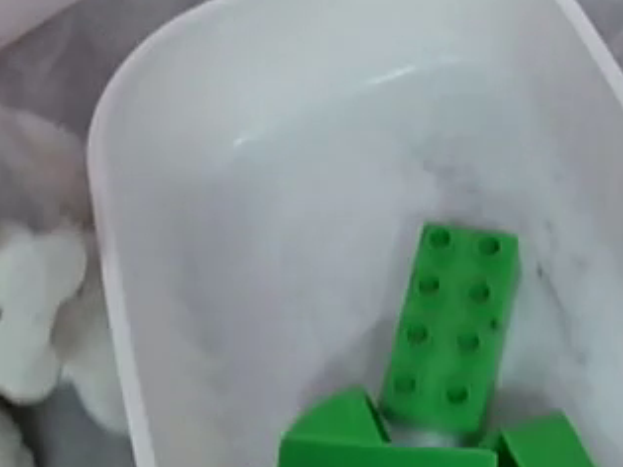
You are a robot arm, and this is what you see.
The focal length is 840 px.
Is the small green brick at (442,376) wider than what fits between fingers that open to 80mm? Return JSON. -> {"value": false}
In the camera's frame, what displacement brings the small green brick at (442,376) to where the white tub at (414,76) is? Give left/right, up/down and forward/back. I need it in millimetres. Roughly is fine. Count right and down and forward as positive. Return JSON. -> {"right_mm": 0, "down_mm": -110, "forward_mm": 61}
